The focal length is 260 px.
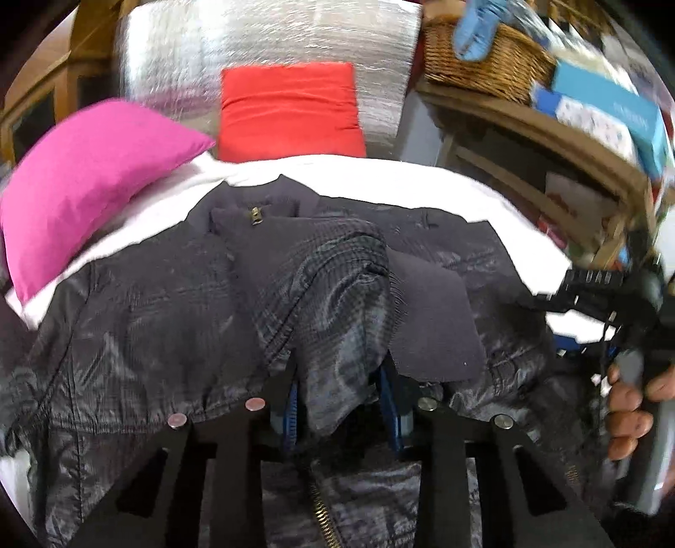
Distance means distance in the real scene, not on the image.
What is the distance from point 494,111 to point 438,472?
73.5 cm

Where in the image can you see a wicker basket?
[480,63]

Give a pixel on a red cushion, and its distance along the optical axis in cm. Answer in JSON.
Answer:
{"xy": [291, 111], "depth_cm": 54.9}

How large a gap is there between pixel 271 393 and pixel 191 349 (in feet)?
0.376

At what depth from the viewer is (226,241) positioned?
0.242 metres

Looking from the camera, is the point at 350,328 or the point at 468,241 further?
the point at 468,241

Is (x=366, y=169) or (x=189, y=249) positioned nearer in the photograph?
(x=189, y=249)

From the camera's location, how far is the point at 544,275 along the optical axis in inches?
11.98

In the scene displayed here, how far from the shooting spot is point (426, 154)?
2.985 feet

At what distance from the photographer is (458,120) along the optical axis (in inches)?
29.82

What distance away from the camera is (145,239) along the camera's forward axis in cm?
24.6

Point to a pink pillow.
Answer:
(85, 177)

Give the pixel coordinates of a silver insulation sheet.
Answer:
(270, 46)

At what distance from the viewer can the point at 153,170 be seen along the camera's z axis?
10.30 inches

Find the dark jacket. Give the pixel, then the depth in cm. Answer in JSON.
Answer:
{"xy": [139, 320], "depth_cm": 16.8}

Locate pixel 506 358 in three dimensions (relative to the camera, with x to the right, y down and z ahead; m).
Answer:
(0.133, 0.055, 0.167)

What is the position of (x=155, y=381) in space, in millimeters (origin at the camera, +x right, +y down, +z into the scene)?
(-131, 66, 142)

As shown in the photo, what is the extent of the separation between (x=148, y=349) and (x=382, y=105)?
3.041 ft

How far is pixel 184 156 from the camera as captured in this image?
289 millimetres

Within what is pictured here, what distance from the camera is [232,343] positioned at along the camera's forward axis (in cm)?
16.7

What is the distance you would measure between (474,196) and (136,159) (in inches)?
24.42

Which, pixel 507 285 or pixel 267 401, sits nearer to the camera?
pixel 267 401
